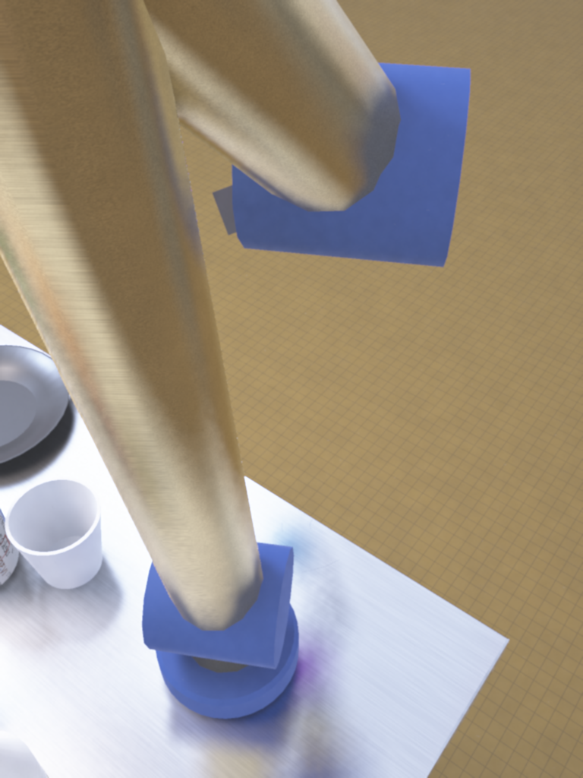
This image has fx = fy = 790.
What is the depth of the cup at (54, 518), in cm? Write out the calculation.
Physical size ≈ 10.6 cm
Endpoints: (27, 487), (99, 568)
Apparent size = √((99 − 27)² + (568 − 487)²) = 108 px
Distance from the camera = focal length × physical size ÷ apparent size = 790 × 10.6 ÷ 108 = 77.5 cm
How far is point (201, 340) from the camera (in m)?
0.337
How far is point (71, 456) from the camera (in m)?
0.895
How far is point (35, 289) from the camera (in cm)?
28.7
